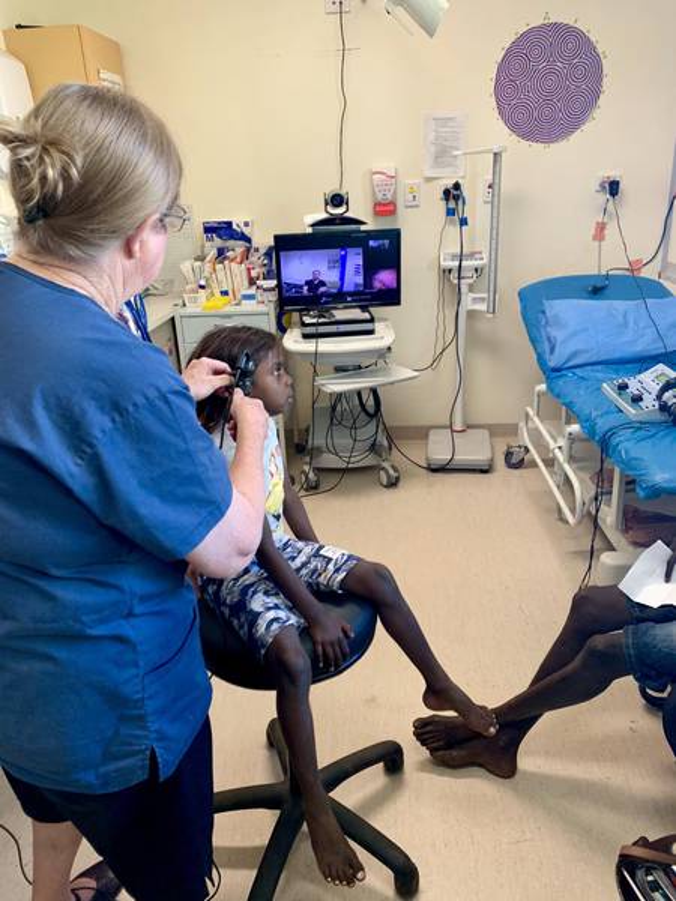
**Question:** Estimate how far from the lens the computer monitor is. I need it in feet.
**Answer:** 14.3

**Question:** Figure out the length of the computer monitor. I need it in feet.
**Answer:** 1.7

